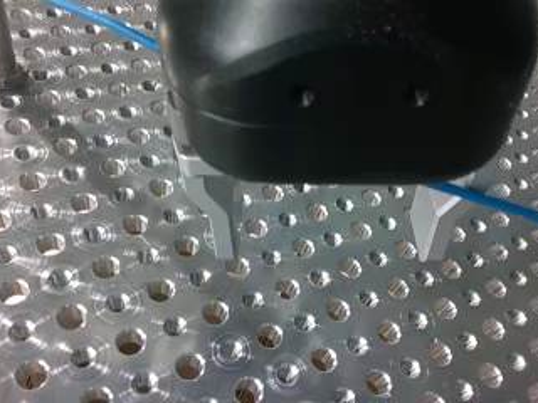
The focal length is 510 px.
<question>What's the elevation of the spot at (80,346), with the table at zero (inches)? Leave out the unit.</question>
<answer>0.0</answer>
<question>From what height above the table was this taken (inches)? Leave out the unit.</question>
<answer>6.3</answer>
